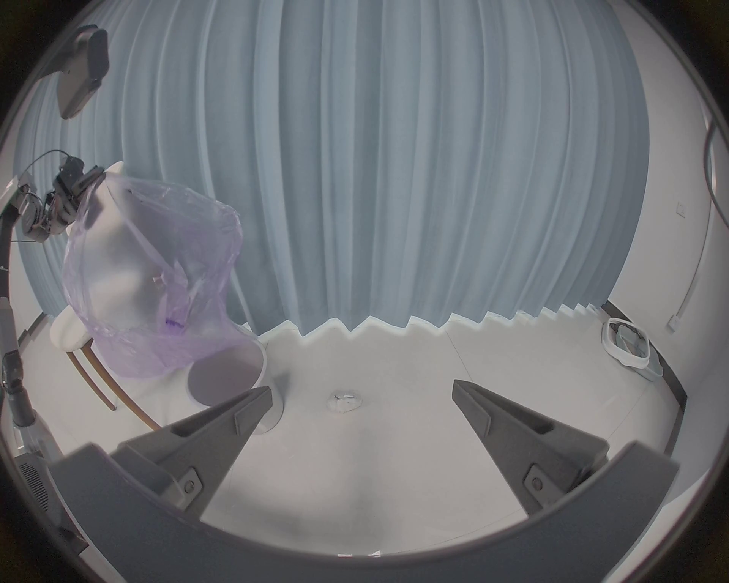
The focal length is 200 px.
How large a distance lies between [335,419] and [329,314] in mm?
422

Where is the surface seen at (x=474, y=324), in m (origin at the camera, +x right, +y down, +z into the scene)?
(0.481, 0.140, 0.793)

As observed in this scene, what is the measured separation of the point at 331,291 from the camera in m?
0.764

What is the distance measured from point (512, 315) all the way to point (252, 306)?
3.740 feet

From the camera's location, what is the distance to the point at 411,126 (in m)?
0.422

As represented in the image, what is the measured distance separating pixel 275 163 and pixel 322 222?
231mm

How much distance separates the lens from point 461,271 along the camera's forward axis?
0.674 m

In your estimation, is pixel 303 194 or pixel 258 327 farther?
pixel 258 327

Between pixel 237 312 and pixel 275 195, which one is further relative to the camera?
pixel 237 312

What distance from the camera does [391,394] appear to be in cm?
56.2

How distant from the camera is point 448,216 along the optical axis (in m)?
0.572

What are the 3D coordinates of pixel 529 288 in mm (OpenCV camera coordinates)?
(742, -19, 733)

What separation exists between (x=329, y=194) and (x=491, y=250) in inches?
23.24

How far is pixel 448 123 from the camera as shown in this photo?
41.1 centimetres

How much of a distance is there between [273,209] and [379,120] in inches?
15.75

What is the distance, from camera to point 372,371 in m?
0.637

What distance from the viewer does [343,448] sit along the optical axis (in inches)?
16.89

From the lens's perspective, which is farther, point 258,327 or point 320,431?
point 258,327

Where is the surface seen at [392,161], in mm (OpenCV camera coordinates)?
(77, -365, 487)

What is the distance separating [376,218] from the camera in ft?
1.919

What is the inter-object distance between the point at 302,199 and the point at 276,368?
0.573 meters
